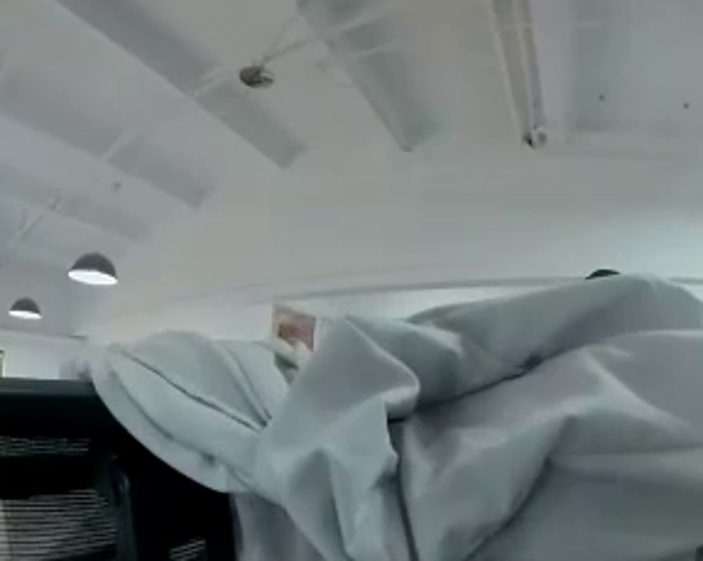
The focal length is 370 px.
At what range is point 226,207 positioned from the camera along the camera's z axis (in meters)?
5.065

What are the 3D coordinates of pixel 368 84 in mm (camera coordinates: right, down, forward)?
(58, -1556, 3007)

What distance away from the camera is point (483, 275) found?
9.819 ft

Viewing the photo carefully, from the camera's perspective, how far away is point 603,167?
8.681ft

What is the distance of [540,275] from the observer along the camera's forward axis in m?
2.721

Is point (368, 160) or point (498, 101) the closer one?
point (498, 101)

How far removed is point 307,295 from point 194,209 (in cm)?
248.7

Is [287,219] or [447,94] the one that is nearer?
[447,94]

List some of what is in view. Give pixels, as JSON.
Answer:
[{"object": "garment", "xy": [549, 412]}]

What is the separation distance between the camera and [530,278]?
2.761 m

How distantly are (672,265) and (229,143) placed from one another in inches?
176.66

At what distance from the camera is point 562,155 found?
2874 mm

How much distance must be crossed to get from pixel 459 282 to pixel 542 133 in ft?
4.738

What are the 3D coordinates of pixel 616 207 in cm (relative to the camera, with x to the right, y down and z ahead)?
(202.4, -71.9, 251.2)

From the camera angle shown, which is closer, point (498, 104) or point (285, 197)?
point (498, 104)

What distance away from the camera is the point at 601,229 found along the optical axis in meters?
2.535

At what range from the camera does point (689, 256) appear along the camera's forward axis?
2.078 meters

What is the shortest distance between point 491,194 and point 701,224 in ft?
5.881
